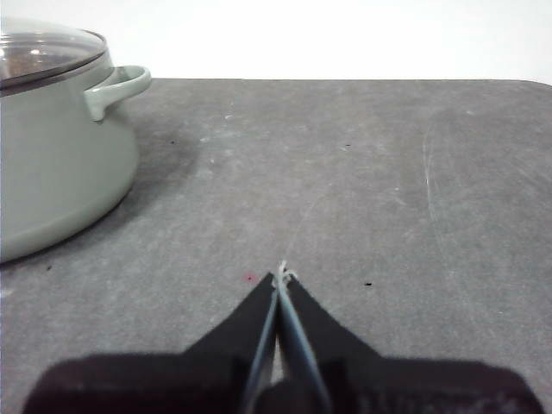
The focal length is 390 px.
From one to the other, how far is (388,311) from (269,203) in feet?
0.52

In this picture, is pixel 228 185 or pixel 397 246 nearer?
pixel 397 246

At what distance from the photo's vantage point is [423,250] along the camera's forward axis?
0.32 meters

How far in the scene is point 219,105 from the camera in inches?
23.91

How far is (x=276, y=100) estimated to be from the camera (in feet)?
2.05

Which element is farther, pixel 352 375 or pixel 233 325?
pixel 233 325

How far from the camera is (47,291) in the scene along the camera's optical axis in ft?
0.93

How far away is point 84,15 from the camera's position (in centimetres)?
68.4

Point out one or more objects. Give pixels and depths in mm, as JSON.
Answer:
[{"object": "pot", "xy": [59, 164], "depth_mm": 283}, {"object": "handle", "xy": [117, 87], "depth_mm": 296}]

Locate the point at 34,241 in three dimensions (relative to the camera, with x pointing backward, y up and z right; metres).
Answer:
(-0.289, -0.027, -0.184)

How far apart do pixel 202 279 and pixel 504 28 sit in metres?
0.66

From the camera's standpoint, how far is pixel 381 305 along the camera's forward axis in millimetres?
268

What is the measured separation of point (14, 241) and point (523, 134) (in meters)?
0.56

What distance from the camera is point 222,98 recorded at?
0.64 m

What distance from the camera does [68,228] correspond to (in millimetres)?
307

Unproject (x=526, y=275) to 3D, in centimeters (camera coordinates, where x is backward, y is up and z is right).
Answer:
(-29.0, -5.2, 18.1)

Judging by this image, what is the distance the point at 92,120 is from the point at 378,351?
0.26 metres
